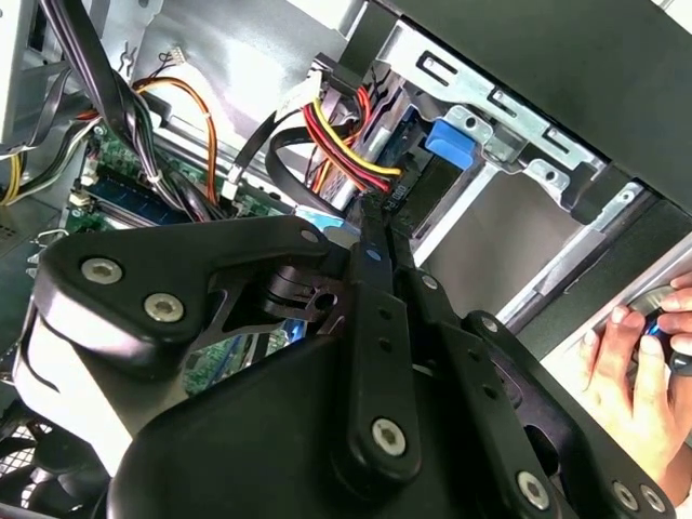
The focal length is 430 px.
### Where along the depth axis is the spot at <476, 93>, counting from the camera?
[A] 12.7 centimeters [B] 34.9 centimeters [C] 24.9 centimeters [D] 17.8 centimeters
A

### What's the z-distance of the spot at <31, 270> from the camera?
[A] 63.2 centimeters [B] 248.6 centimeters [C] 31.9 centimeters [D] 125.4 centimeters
C

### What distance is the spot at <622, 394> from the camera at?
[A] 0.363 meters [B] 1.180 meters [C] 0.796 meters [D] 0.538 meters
A

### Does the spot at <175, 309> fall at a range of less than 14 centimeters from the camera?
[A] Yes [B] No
A

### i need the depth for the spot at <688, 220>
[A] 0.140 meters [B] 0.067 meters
A

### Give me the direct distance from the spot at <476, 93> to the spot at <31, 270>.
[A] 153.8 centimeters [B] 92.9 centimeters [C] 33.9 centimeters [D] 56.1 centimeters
C

